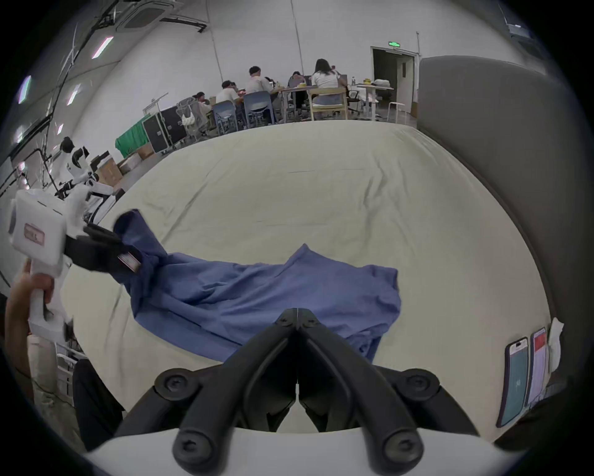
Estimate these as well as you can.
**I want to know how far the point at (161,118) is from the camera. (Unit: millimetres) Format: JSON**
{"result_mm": 3120}

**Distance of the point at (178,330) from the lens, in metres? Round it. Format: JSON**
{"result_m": 0.21}

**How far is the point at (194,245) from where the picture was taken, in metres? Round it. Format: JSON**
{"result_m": 0.35}

